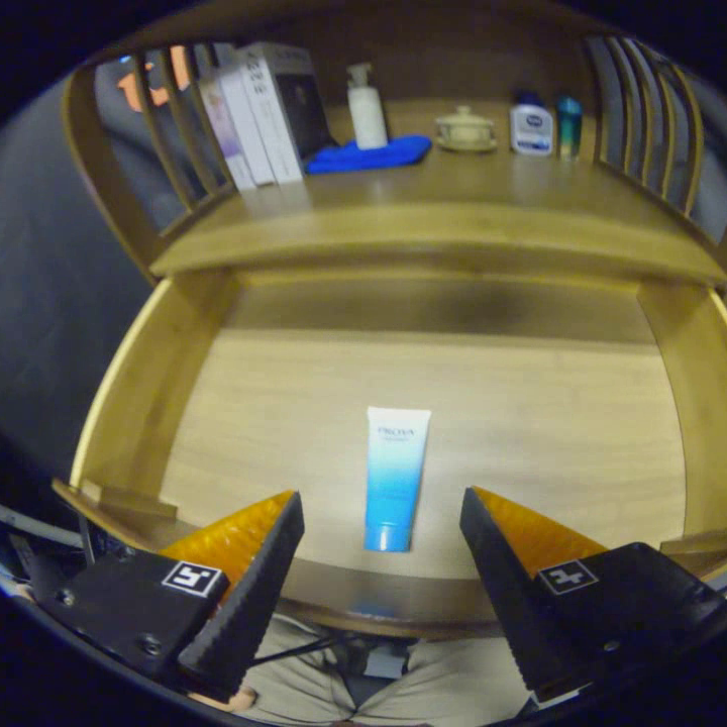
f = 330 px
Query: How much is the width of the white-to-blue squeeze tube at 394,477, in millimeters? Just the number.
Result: 39
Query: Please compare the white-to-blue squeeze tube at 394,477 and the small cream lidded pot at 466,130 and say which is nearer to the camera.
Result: white-to-blue squeeze tube
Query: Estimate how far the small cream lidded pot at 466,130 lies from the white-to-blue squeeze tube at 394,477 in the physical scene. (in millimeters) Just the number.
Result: 461
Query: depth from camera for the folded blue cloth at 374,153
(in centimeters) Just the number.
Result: 32.0
